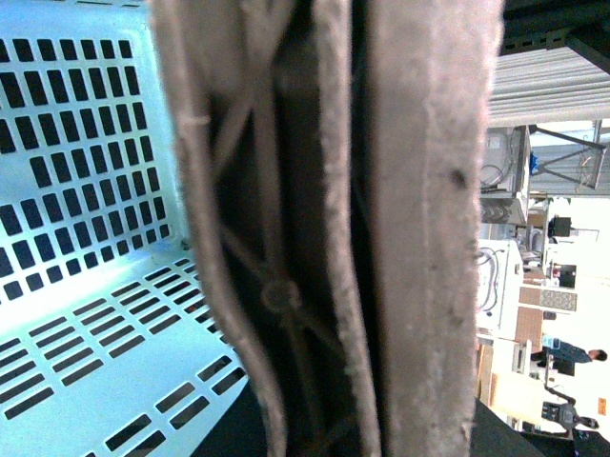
The image puts the spot at pixel (303, 407) at a depth of 6.3 cm.
Measured in 3D, the distance from the spot at pixel (42, 93) to the spot at pixel (456, 367) is 13.5 cm.
The spot at pixel (523, 40) is at a depth of 61.5 cm.
From the camera's viewpoint, the closer of the spot at pixel (456, 367) and the spot at pixel (42, 93) is the spot at pixel (456, 367).
Relative to the camera, the spot at pixel (45, 123) sits at a depth of 11.9 cm.
